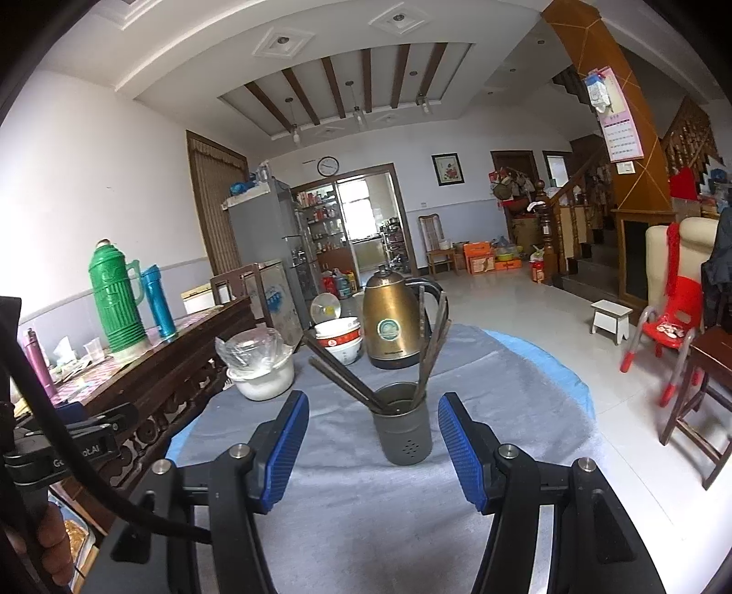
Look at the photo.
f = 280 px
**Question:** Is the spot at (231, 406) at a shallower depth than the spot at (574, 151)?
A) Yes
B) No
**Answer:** A

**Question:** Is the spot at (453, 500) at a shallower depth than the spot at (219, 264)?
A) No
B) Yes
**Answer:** B

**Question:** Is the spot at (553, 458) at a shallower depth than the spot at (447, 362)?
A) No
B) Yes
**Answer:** B

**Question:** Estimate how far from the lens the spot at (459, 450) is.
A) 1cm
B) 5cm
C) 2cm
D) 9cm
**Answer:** D

